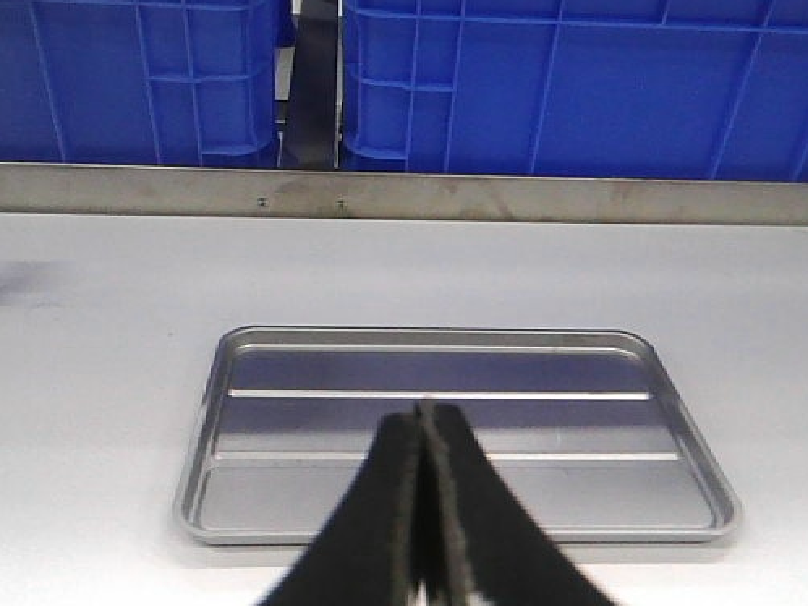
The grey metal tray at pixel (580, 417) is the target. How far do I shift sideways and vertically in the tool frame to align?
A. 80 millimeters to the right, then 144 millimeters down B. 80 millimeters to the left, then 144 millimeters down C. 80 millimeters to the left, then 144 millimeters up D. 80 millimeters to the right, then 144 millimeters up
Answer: A. 80 millimeters to the right, then 144 millimeters down
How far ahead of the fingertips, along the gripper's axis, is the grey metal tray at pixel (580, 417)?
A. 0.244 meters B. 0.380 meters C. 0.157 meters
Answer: A. 0.244 meters
